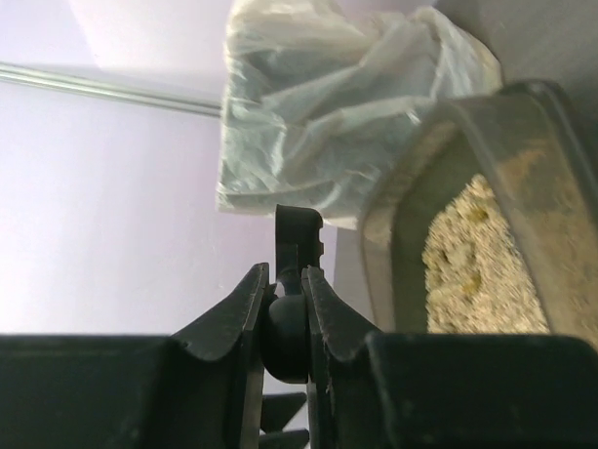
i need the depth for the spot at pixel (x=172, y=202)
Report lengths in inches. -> 36.0 inches
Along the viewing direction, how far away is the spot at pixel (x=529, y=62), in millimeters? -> 360 millimeters
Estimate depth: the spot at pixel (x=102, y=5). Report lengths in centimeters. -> 67.4 centimeters
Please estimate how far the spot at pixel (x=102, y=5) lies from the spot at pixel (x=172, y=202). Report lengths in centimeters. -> 41.8 centimeters
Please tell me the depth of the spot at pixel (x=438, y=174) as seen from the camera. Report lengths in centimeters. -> 38.2 centimeters
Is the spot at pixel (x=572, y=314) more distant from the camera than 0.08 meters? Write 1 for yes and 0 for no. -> 1
